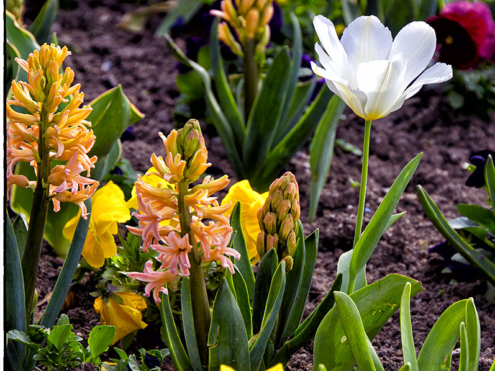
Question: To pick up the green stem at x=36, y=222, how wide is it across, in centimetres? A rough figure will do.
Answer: 1 centimetre

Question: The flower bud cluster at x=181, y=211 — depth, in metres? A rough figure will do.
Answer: 0.68 metres

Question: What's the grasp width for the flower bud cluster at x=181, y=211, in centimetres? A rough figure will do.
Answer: 6 centimetres

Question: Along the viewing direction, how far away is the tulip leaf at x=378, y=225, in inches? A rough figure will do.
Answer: 30 inches

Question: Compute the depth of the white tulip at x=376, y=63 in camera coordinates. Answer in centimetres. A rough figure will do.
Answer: 71 centimetres

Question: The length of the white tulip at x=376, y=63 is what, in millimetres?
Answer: 92 millimetres

